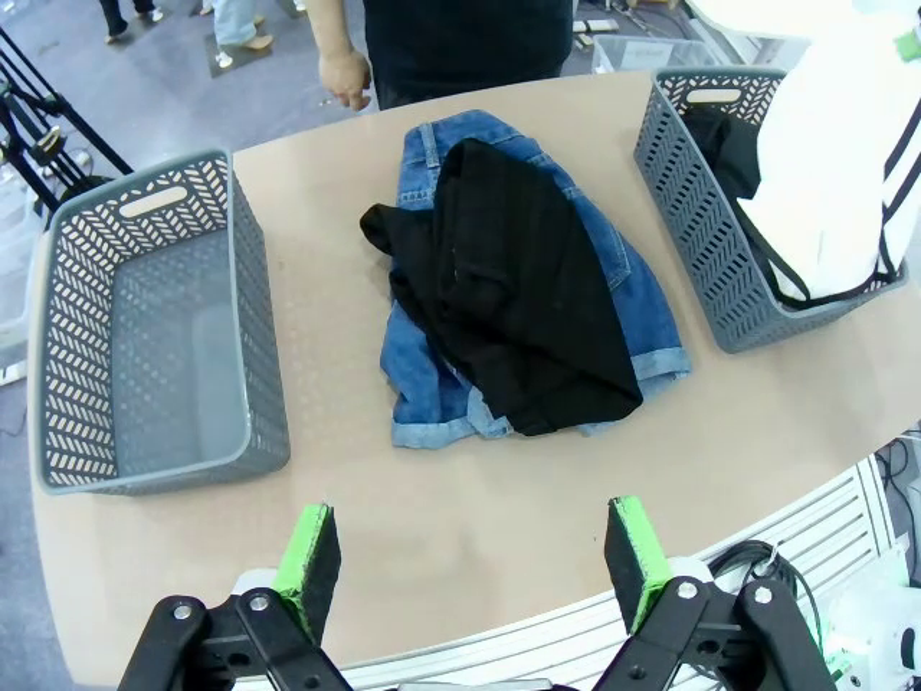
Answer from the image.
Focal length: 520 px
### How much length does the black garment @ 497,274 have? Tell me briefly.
It comes to about 26.6 cm.

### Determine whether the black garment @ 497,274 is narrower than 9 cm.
no

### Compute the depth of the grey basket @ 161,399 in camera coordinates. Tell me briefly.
48.1 cm.

